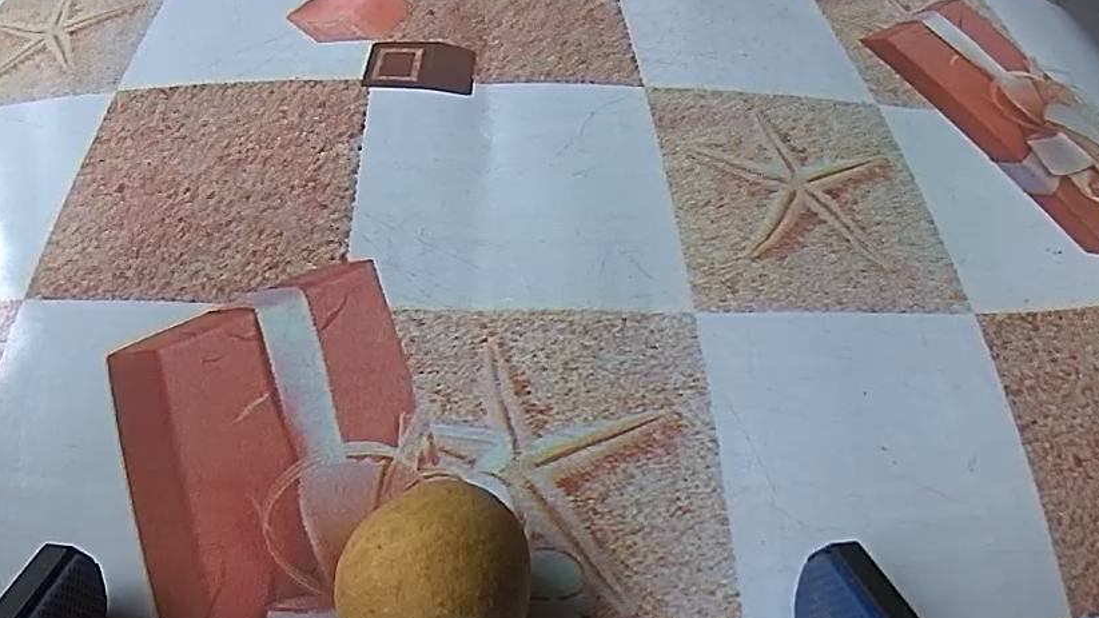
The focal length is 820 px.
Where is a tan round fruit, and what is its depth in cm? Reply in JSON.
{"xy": [434, 575], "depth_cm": 9.4}
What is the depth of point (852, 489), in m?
0.12
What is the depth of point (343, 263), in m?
0.15
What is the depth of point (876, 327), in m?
0.14
